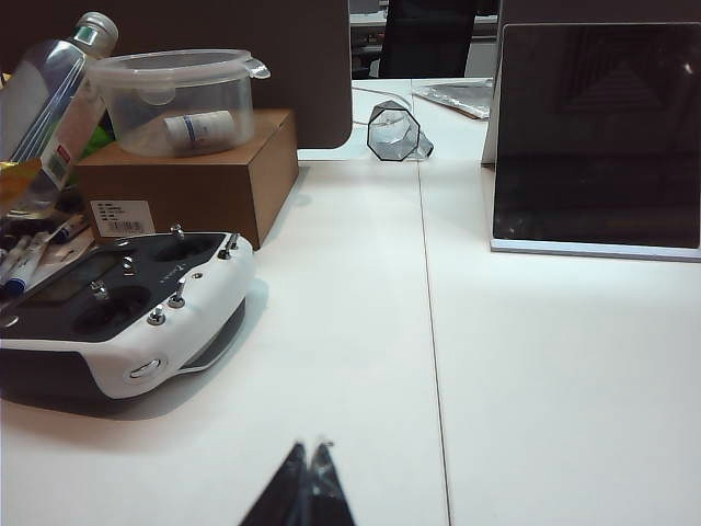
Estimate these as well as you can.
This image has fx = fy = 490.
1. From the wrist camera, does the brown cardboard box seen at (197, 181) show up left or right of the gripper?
left
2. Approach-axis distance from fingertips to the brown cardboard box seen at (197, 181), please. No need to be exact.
373 millimeters
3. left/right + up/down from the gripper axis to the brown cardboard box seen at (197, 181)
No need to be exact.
161 millimeters to the left, then 53 millimeters down
